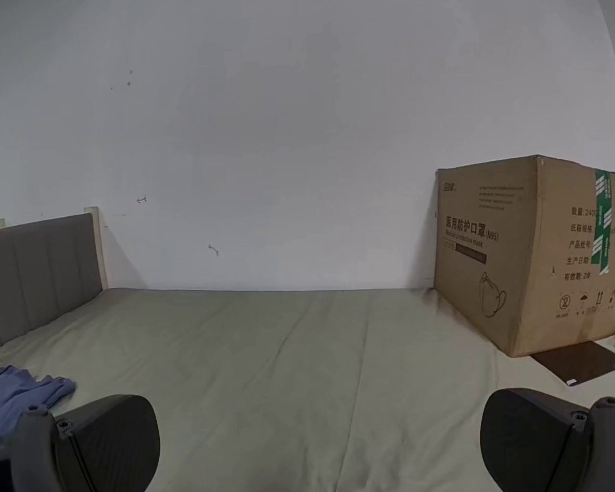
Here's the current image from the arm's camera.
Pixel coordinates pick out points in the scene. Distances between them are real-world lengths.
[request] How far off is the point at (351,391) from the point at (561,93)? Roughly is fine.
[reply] 1627 mm
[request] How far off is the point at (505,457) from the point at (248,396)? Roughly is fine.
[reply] 550 mm
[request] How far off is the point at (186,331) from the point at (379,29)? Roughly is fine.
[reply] 1325 mm
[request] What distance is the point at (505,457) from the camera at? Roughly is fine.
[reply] 58 mm
